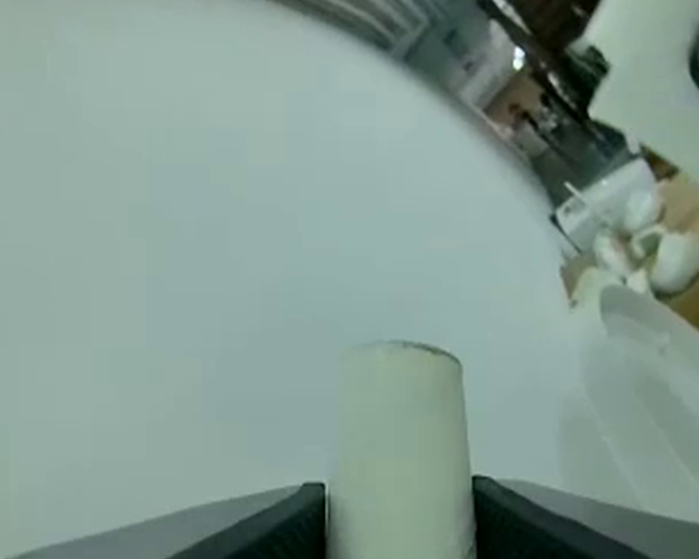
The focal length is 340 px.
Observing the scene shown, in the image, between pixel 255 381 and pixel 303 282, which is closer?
pixel 255 381

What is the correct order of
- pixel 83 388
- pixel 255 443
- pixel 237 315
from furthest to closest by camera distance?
pixel 237 315
pixel 255 443
pixel 83 388

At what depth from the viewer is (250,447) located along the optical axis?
0.692 ft

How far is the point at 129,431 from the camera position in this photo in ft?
0.578

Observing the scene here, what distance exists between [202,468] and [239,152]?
0.382 metres

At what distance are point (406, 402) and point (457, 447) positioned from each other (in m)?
0.023

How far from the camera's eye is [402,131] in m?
1.031

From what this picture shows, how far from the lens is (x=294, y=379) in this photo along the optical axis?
0.267 meters

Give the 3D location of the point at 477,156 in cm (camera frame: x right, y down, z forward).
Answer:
(66.2, -65.5, 170.3)

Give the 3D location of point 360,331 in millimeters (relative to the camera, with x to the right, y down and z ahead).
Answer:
(11, 52, 347)

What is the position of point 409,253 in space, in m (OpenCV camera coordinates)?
(0.090, -0.041, 0.518)

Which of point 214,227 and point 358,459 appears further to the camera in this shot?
point 214,227

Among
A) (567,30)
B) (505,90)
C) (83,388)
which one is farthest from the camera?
(505,90)

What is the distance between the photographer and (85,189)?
0.880 ft

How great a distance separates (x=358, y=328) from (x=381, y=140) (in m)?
0.625

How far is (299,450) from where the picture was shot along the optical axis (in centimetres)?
22.8

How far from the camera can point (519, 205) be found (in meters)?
1.504

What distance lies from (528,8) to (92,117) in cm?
492.7

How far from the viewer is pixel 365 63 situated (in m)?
1.657

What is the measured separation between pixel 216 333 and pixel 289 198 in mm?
230

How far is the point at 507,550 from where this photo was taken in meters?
0.074

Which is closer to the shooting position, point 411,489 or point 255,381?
point 411,489

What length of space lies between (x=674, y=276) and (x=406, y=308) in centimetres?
67.5
